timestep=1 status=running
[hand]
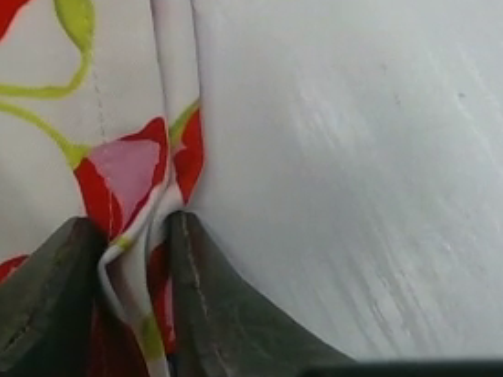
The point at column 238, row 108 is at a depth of fourteen centimetres.
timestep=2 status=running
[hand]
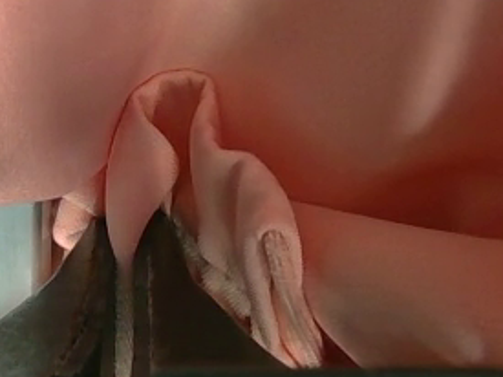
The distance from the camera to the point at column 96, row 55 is nine centimetres.
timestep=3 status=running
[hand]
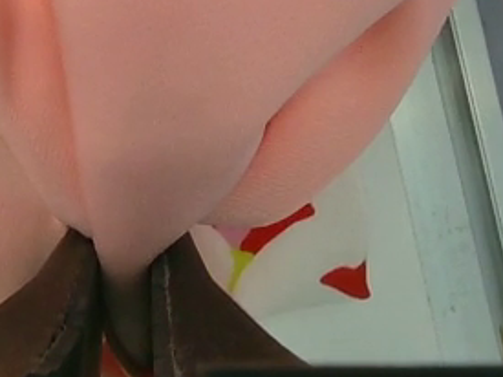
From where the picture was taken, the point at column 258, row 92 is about eleven centimetres away.
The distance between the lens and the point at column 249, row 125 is eleven centimetres.
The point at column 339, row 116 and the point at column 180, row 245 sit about three centimetres from each other.
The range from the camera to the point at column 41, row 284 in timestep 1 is ten centimetres.
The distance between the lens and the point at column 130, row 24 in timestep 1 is thirteen centimetres.
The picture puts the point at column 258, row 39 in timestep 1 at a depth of fourteen centimetres.
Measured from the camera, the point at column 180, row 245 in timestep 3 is twelve centimetres away.
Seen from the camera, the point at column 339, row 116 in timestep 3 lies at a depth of twelve centimetres.
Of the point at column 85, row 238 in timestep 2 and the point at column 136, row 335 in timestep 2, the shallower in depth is the point at column 136, row 335 in timestep 2.
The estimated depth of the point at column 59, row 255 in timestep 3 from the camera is twelve centimetres.
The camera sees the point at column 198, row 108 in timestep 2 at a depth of eleven centimetres.
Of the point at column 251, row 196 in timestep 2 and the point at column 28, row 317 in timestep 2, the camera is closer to the point at column 28, row 317 in timestep 2.
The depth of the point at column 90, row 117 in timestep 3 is ten centimetres.
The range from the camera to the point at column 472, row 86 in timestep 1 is fifteen centimetres.
